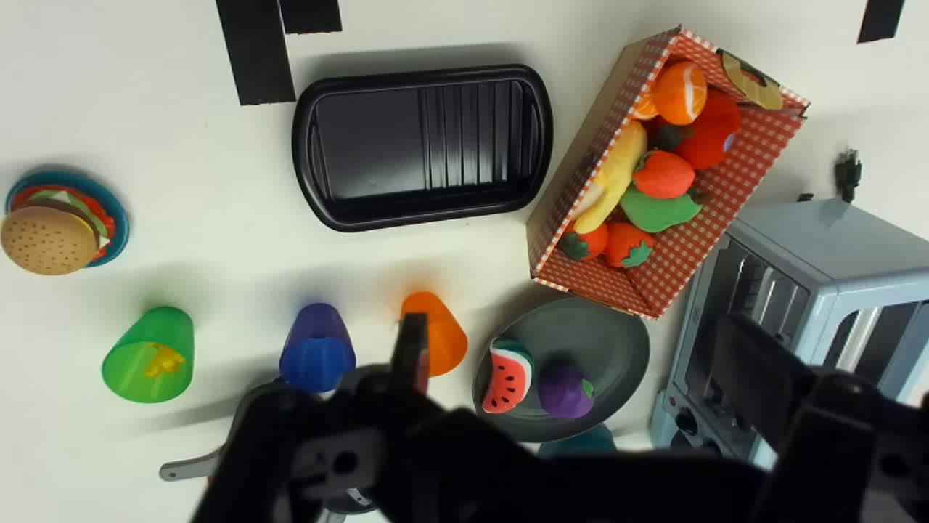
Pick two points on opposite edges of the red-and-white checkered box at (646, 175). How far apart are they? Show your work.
Real size: about 18.7 cm
Edges: (576, 135), (729, 223)
Size in the image = sqrt((729 - 576)^2 + (223 - 135)^2) = 177 px
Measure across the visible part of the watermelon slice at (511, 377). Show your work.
Real size: about 5.1 cm
Edges: (491, 375), (531, 380)
Size in the image = sqrt((531 - 491)^2 + (380 - 375)^2) = 40 px
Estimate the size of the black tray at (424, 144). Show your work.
Real size: about 25.4 cm
Edges: (294, 158), (552, 138)
Size in the image = sqrt((552 - 294)^2 + (158 - 138)^2) = 259 px
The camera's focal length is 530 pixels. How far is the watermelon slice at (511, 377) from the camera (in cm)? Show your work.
Distance from the camera = focal length * real size / size in the image = 530 * 5.1 / 40 = 67.6 cm
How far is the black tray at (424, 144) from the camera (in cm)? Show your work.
Distance from the camera = focal length * real size / size in the image = 530 * 25.4 / 259 = 52.0 cm
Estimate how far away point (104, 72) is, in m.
0.45
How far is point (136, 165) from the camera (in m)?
0.50
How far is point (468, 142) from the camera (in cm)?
55.6
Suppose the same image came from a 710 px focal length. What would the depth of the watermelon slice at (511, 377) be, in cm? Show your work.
Distance from the camera = focal length * real size / size in the image = 710 * 5.1 / 40 = 90.5 cm
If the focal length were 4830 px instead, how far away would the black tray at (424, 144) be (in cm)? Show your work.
Distance from the camera = focal length * real size / size in the image = 4830 * 25.4 / 259 = 473.7 cm
